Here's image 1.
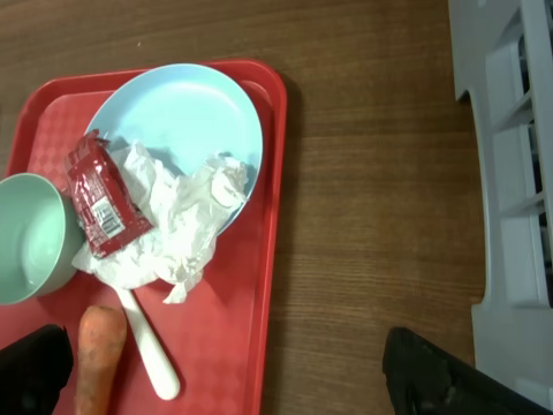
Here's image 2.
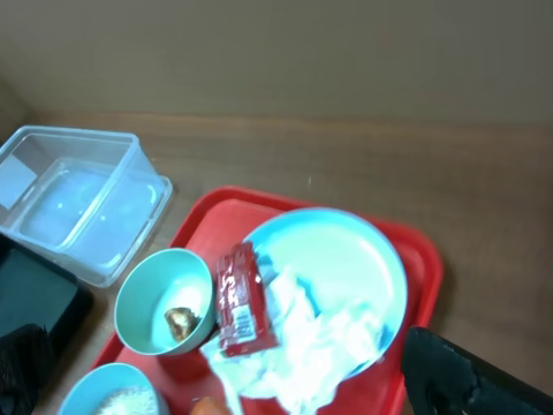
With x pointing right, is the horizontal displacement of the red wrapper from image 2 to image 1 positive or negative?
negative

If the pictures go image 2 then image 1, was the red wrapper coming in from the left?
no

